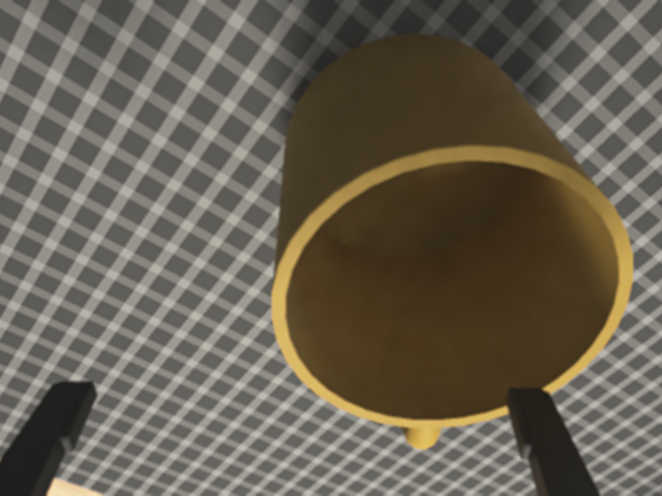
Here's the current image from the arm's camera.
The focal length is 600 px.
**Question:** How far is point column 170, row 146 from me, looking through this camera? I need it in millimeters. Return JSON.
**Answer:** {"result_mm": 195}

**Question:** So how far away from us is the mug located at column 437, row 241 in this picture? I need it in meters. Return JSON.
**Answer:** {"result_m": 0.214}

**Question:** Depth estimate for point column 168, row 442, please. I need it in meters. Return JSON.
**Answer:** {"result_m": 0.278}

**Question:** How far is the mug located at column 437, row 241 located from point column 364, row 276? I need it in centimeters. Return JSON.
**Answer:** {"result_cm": 3.1}

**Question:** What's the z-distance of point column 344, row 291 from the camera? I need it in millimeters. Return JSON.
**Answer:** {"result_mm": 190}

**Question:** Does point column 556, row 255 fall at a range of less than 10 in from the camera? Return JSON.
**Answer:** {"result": true}

